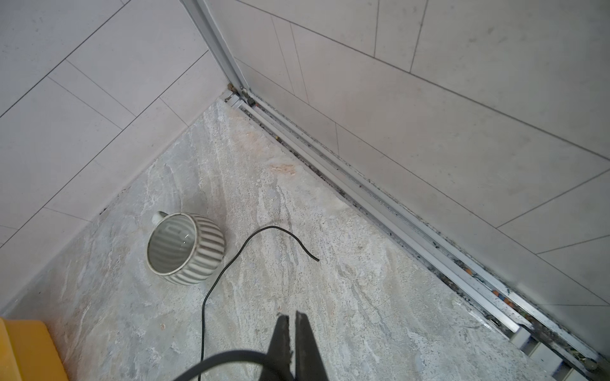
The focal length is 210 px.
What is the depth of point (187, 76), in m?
0.462
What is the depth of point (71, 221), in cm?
47.9
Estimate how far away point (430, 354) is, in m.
0.246
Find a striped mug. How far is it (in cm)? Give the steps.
Pixel: (198, 241)
Edge pixels: (148, 243), (223, 254)
Size in the image = √((223 - 148)² + (254 - 243)²) = 76 px
Actual size ≈ 10.9 cm
Distance from the camera = focal length × actual size / size in the image = 210 × 10.9 / 76 = 30.1 cm
